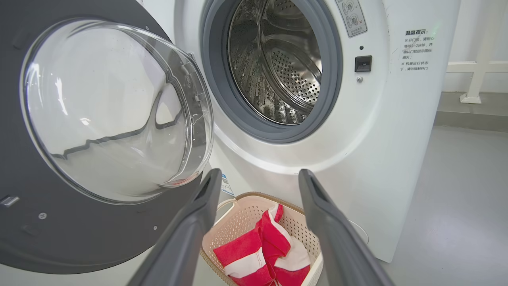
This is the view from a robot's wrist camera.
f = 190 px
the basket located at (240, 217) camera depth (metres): 0.62
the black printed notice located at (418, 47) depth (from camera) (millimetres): 227
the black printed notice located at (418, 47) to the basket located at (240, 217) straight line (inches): 22
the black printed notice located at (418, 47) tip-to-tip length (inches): 2
